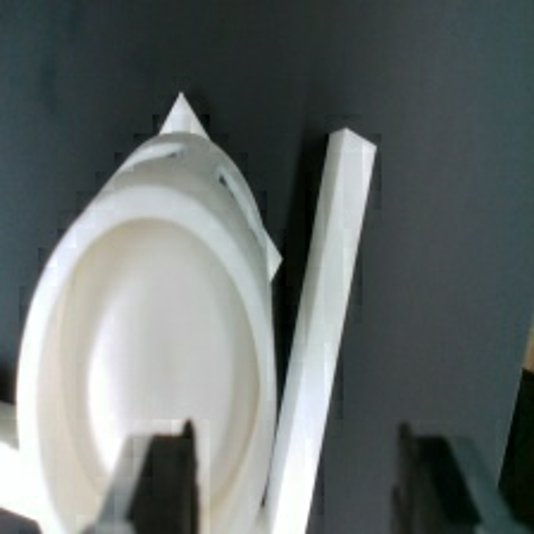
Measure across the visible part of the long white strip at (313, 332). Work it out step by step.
Real span ≈ 2.7 cm
Edge pixels: (297, 329), (339, 337)
Apparent span = sqrt((339 - 297)^2 + (337 - 329)^2) = 43 px
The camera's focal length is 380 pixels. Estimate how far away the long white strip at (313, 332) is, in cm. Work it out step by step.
Distance = focal length * real span / apparent span = 380 * 2.7 / 43 = 23.9 cm
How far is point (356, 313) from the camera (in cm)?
26.5
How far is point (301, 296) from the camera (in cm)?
25.1
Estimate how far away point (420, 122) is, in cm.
26.3
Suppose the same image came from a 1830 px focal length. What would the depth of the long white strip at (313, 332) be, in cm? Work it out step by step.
Distance = focal length * real span / apparent span = 1830 * 2.7 / 43 = 114.9 cm
